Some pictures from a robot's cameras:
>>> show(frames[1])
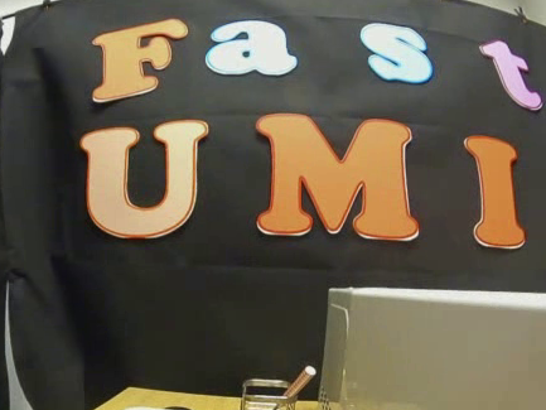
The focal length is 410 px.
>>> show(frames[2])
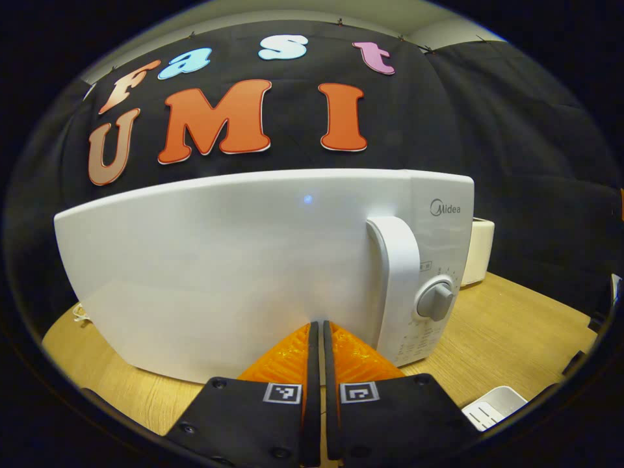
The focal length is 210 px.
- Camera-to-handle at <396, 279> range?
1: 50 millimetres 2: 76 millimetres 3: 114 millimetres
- 3
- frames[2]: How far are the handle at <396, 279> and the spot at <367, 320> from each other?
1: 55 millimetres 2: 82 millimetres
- 1
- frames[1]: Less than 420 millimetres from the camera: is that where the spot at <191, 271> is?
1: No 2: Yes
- 1
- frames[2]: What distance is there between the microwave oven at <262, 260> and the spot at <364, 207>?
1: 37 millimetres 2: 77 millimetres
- 2
